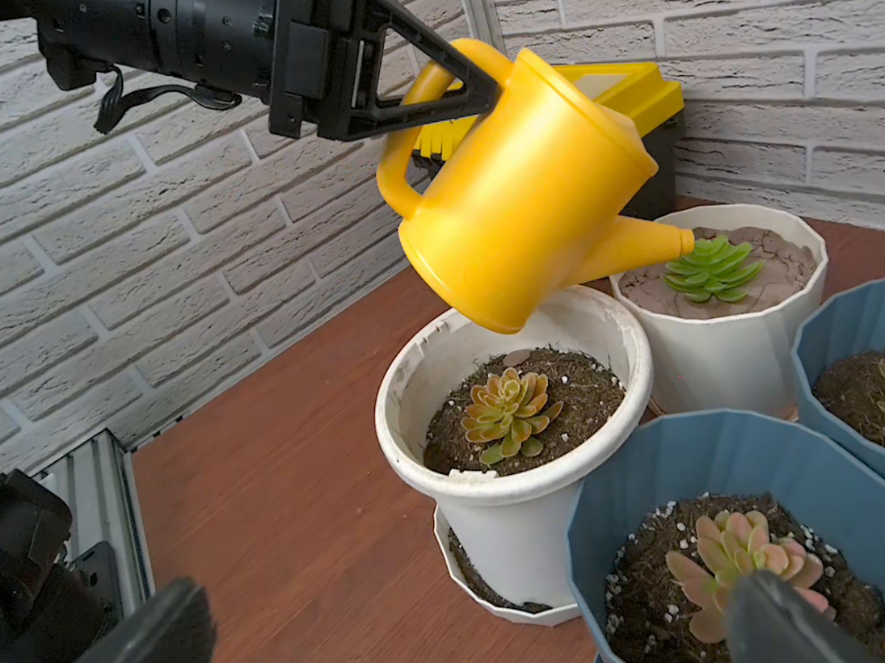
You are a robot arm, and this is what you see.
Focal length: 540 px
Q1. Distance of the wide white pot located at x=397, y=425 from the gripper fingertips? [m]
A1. 0.246 m

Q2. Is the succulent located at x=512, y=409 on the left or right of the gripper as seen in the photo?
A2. Right

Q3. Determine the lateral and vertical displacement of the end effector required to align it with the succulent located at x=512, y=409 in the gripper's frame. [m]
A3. Right by 0.021 m; down by 0.122 m

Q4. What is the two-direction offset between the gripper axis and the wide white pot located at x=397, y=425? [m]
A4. Left by 0.049 m; down by 0.127 m

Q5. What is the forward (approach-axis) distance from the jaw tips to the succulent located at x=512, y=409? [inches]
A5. 8.4 in

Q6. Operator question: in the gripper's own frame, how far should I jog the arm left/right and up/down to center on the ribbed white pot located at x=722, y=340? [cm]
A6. Right by 15.3 cm; down by 8.6 cm

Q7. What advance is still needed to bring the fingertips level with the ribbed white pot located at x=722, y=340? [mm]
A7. 232 mm

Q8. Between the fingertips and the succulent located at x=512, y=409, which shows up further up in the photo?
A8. The succulent located at x=512, y=409

